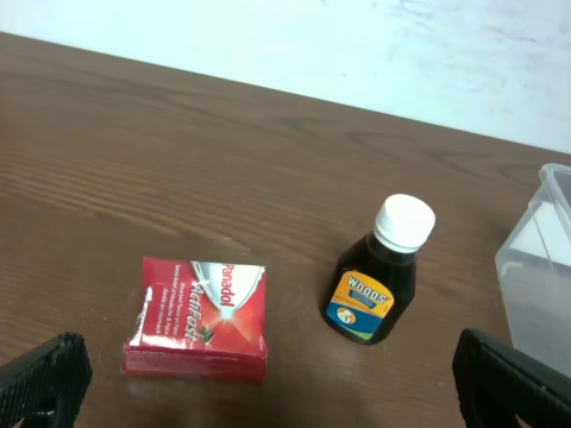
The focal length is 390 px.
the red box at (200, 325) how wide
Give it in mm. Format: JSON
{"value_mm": 76}
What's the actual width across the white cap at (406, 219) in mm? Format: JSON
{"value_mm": 29}
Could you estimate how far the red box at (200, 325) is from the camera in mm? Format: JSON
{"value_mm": 234}
